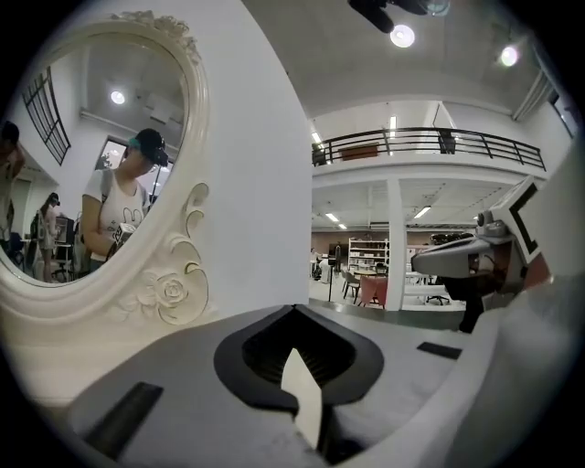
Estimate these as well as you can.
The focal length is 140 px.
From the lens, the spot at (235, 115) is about 13.7 in away.
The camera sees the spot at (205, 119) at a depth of 9.5 in.
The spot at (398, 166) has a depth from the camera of 80.2 in.
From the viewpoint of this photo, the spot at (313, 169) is 116.0 in away.
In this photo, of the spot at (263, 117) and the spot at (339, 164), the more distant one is the spot at (339, 164).
